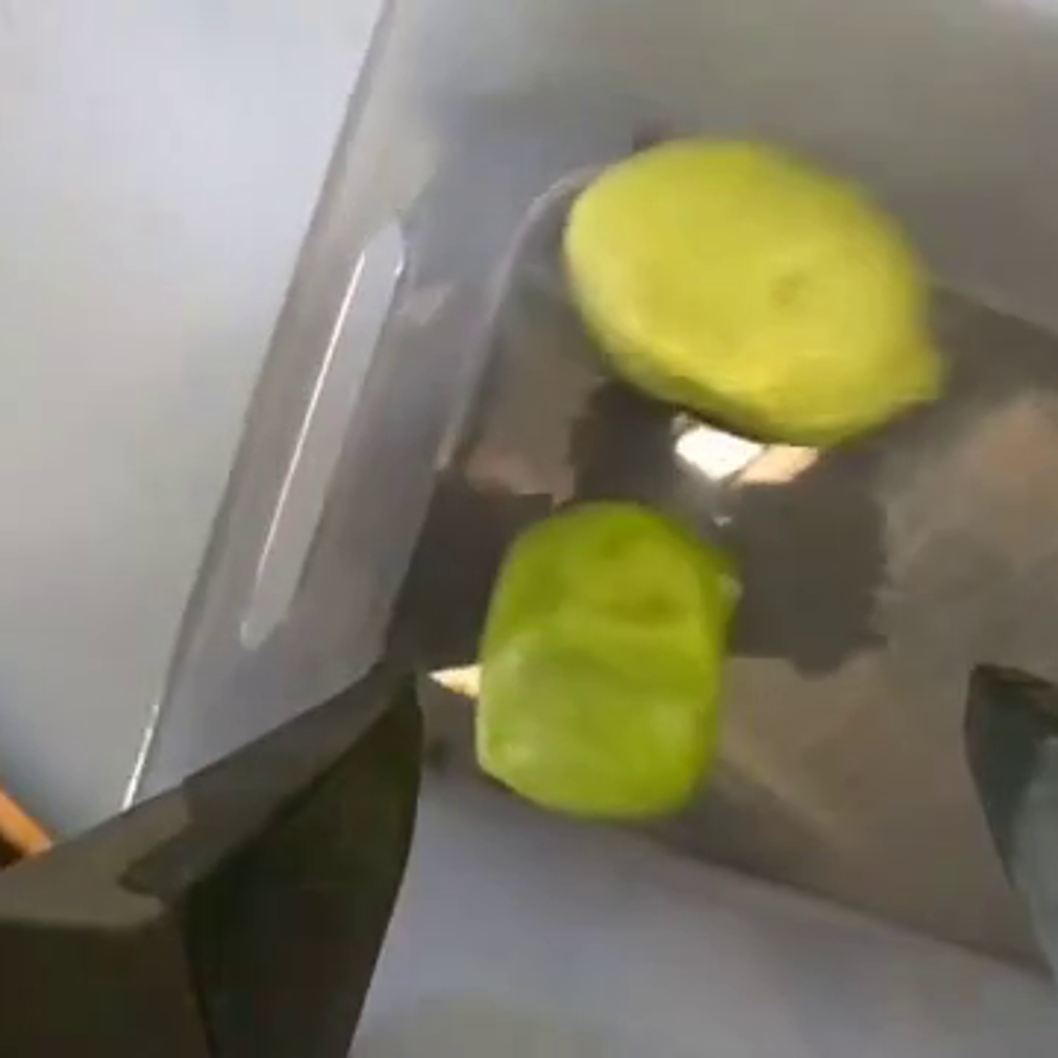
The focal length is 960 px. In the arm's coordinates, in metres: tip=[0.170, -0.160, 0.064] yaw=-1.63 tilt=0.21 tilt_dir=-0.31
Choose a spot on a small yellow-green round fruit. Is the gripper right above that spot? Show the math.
Small yellow-green round fruit: at (615, 589)
Spot straight below the gripper: (680, 657)
Offset right in the picture ≈ -0.009 m
Offset up in the picture ≈ 0.009 m
Picture right, in the arm's axes = (cos(yaw), sin(yaw)) = (cos(-1.63), sin(-1.63)) = (-0.059, -0.998)
Picture up, in the arm's axes = (-sin(yaw), cos(yaw)) = (0.998, -0.059)
Move = offset right × picture right + offset up × picture up = -0.009 × (-0.059, -0.998) + 0.009 × (0.998, -0.059) = (0.010, 0.008) m
Goal = tip + move = (0.170, -0.160) + (0.010, 0.008) = (0.180, -0.152) m
Distance to move = √(0.010² + 0.008²) = 0.013 m
Lined up (within 0.02 m)? 0.013 < 0.02, so yes
